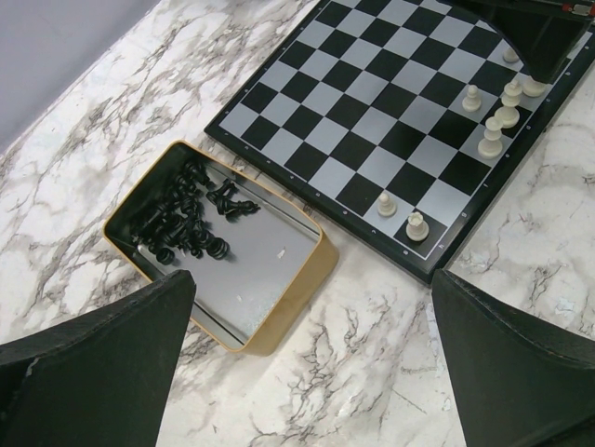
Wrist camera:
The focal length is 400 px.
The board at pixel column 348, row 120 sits 26 centimeters from the gripper's fingertips.
